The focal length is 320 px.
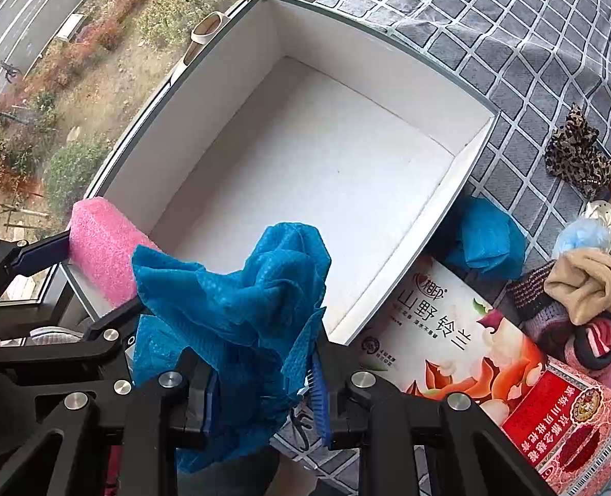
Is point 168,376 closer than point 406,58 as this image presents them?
Yes

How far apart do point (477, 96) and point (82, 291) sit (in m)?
0.32

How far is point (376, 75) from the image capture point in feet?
0.74

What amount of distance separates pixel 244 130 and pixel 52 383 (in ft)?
0.86

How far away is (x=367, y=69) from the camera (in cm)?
22.7

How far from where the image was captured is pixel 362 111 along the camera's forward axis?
0.27 metres

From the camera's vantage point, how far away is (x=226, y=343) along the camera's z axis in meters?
0.09

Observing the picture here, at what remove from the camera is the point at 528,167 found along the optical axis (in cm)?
24.7

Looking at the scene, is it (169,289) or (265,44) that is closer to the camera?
(169,289)

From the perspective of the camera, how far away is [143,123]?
19.3 cm

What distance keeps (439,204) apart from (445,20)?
0.793ft

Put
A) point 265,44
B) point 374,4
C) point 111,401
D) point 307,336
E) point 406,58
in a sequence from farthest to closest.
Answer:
point 374,4
point 265,44
point 406,58
point 307,336
point 111,401

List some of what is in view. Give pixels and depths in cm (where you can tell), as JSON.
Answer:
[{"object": "crumpled blue cloth", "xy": [243, 297], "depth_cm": 8.2}, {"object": "sponge", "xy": [100, 246], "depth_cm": 14.1}, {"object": "flat printed carton", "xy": [443, 349], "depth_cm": 19.2}, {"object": "red box", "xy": [572, 440]}, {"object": "leopard scrunchie", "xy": [582, 155]}, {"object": "checked tablecloth", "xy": [546, 41]}]

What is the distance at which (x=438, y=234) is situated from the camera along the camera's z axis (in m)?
0.21

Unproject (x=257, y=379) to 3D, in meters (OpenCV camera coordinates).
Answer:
(-0.015, 0.044, 0.098)

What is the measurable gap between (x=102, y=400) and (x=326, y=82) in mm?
300

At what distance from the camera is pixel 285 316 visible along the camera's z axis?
0.09 metres

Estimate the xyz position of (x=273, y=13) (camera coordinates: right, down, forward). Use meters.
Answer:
(-0.021, -0.197, 0.212)
